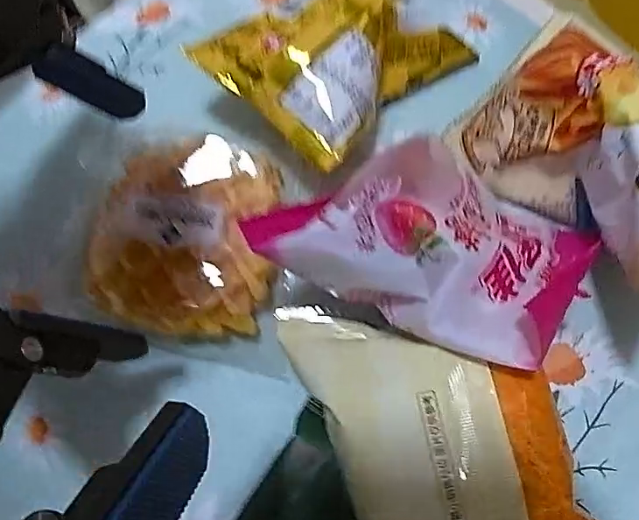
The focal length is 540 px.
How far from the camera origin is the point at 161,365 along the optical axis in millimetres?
215

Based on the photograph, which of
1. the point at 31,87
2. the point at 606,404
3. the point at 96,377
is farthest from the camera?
the point at 31,87

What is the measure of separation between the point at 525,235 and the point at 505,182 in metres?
0.039

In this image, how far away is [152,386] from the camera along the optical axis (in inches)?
8.38

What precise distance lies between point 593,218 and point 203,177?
6.45 inches

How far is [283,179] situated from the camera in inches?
9.33

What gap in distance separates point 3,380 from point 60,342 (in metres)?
0.024

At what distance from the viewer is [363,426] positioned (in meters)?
0.154

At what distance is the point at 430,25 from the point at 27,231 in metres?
0.220

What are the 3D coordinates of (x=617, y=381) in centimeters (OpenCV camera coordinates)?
(12.1, 5.1, 19.4)

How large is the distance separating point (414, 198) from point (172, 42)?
18.9 centimetres

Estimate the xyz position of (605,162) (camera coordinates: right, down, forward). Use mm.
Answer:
(102, -36, 172)

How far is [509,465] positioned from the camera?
0.138m

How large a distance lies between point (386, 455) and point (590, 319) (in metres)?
0.114

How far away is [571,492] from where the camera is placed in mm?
137

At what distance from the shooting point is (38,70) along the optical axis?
0.588 ft

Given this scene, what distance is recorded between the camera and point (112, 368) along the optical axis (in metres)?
0.217

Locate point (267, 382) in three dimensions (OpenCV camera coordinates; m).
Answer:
(-0.022, 0.048, 0.209)

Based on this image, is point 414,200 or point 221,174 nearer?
point 414,200

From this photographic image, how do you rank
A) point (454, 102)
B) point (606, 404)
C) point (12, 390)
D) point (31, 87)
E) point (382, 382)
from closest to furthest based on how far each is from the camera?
point (12, 390) < point (382, 382) < point (606, 404) < point (454, 102) < point (31, 87)

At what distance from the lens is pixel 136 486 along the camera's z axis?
8.5 centimetres

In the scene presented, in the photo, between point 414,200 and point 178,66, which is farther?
point 178,66

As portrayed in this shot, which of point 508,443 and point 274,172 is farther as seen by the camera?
point 274,172
